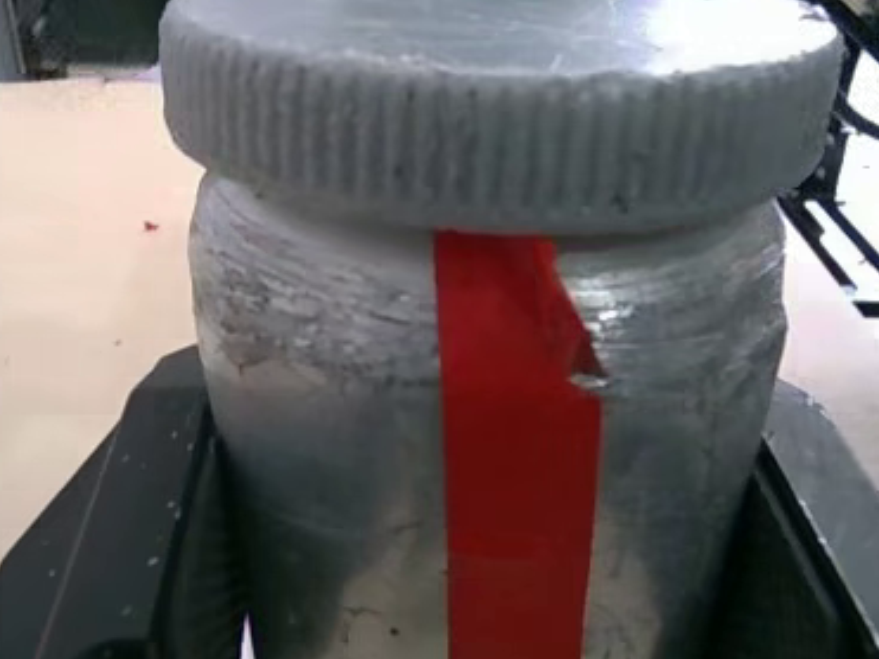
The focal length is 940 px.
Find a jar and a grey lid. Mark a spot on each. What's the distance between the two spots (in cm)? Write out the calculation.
Jar: at (411, 124), depth: about 5.5 cm
Grey lid: at (489, 93), depth: about 5.4 cm
Gap in the image plane: about 0.5 cm
Depth gap = 5.5 - 5.4 = 0.1 cm
Distance = sqrt(gap in the image plane^2 + depth gap^2) = sqrt(0.5^2 + 0.1^2) = 0.5 cm
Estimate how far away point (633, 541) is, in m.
0.064
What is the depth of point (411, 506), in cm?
6.2
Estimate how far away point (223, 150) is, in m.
0.061
